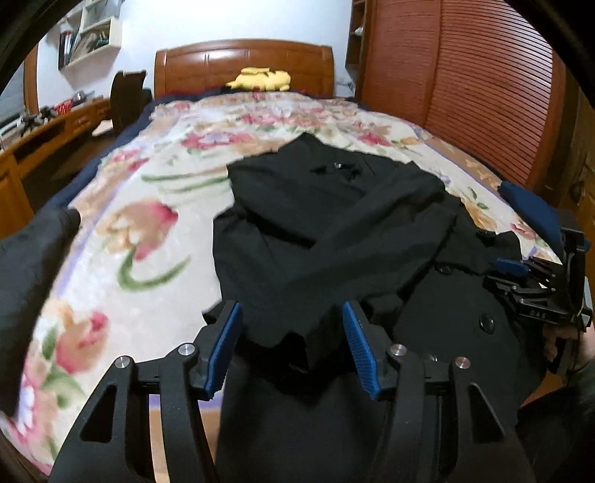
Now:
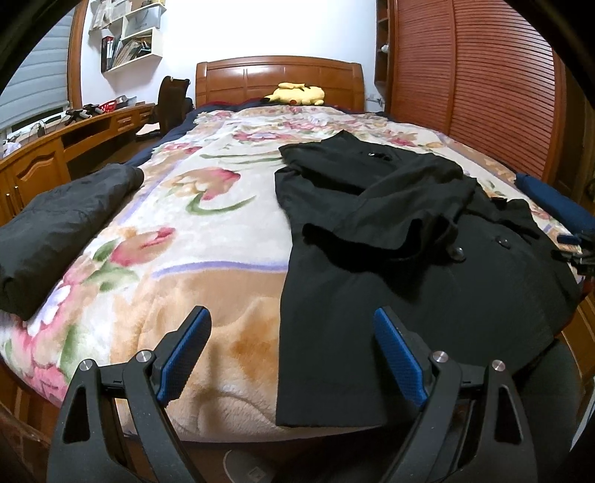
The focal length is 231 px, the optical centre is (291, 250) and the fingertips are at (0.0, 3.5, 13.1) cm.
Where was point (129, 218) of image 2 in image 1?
[66, 289]
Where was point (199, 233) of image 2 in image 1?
[130, 332]
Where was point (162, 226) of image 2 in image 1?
[95, 311]
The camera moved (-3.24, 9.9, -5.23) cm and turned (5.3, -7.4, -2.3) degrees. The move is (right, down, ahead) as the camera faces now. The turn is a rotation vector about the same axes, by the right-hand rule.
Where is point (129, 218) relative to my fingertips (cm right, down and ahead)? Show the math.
In image 1: (66, 289)
Lens distortion: too large to triangulate
Depth by eye: about 25.9 cm
Right of the camera: about -22.3 cm
Down from the camera: about -4.4 cm
Offset = (right, down, depth) - fingertips = (-22.3, -4.4, 25.9) - (0.0, 3.5, 13.1) = (-22.3, -7.9, 12.8) cm
Between the fingers? no
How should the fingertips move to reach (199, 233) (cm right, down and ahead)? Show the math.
In image 1: (130, 332)
Lens distortion: too large to triangulate
Depth by eye: about 22.5 cm
Right of the camera: about -9.4 cm
Down from the camera: about -1.7 cm
Offset = (right, down, depth) - fingertips = (-9.4, -1.7, 22.5) - (0.0, 3.5, 13.1) = (-9.4, -5.2, 9.4) cm
Between the fingers? no
